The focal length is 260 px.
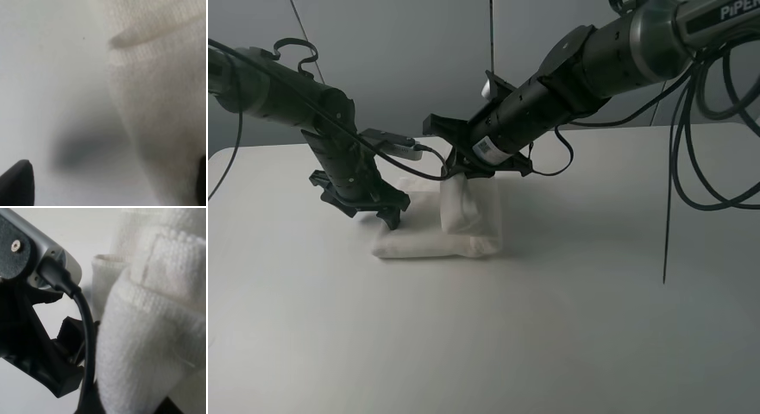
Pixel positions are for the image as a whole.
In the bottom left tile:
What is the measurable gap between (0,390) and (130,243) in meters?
0.319

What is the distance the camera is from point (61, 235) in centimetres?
33.2

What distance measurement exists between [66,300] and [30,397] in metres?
0.151

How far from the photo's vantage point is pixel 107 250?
276 millimetres

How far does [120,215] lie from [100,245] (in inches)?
1.57

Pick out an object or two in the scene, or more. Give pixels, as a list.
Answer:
- black cable (89, 332)

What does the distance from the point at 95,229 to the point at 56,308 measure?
109 millimetres

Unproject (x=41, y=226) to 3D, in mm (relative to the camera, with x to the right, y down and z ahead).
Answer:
(-83, -115, 360)

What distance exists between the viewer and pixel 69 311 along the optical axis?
0.317 m

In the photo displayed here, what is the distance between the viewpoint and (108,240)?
0.276 meters

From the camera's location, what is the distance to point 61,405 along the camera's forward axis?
32.3 cm

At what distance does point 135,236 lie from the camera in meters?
0.243

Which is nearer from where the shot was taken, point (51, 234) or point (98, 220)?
point (98, 220)

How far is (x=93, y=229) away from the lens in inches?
11.62

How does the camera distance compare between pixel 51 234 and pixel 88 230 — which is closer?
pixel 88 230

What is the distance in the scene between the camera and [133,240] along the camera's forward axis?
0.244 m

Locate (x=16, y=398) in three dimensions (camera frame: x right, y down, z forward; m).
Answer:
(-0.128, 0.130, 0.391)
